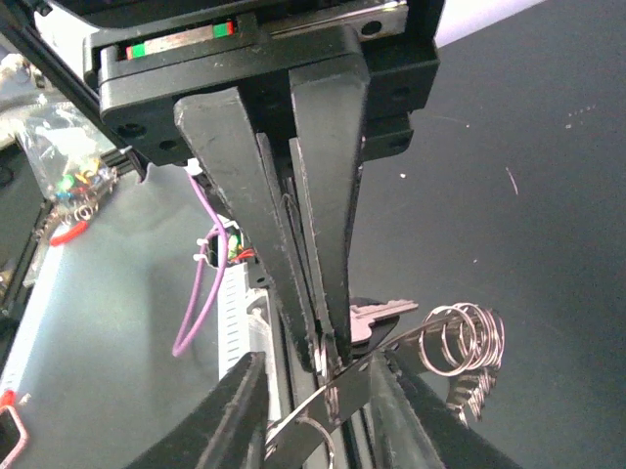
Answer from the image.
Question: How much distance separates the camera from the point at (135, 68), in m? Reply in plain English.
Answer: The estimated depth of the point at (135, 68) from the camera is 0.099 m.

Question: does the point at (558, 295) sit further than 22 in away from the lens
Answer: No

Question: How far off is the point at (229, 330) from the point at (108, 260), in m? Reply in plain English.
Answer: The distance from the point at (108, 260) to the point at (229, 330) is 0.309 m.

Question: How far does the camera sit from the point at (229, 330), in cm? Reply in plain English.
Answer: The distance from the camera to the point at (229, 330) is 46.7 cm.

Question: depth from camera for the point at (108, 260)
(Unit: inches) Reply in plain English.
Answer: The range from the camera to the point at (108, 260) is 25.3 in.

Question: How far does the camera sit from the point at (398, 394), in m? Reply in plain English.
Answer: From the viewpoint of this photo, the point at (398, 394) is 0.070 m away.

